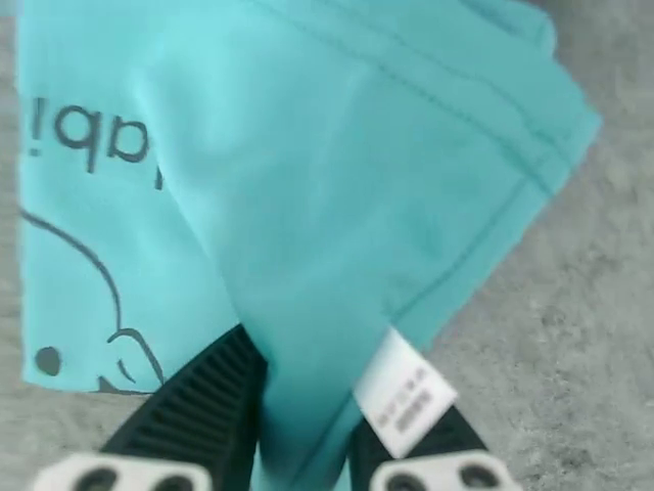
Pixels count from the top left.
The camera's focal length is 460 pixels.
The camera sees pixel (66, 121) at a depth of 148 mm.
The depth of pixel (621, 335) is 190 mm.
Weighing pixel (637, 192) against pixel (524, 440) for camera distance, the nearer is pixel (637, 192).
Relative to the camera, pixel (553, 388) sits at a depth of 200 mm.
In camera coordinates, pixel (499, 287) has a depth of 183 mm.
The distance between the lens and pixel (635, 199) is 170 mm.
